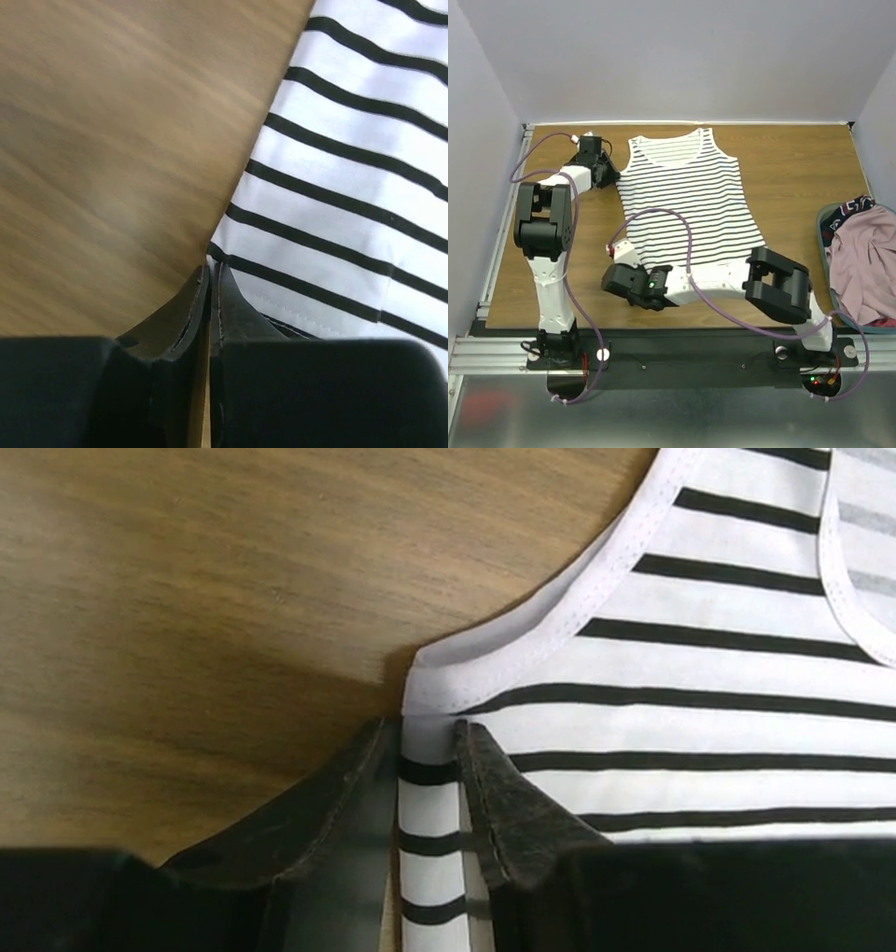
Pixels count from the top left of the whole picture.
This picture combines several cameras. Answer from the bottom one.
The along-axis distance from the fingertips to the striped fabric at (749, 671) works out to 0.035 m.
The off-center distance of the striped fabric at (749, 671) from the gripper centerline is 0.092 m to the right.
